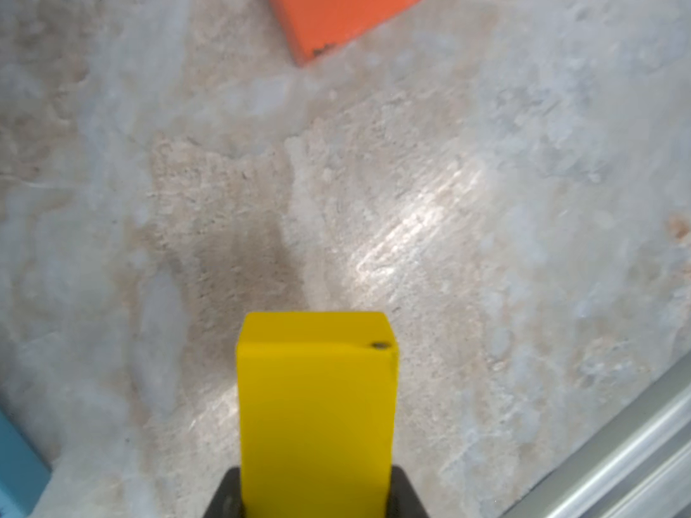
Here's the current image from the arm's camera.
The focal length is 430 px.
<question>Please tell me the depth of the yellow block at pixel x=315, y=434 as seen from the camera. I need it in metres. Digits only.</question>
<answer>0.079</answer>
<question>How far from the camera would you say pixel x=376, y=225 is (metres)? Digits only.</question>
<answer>0.115</answer>
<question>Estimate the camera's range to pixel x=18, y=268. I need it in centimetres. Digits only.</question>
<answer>9.9</answer>
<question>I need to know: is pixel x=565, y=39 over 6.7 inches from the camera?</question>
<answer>No</answer>
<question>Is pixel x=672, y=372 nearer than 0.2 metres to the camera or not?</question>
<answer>Yes</answer>
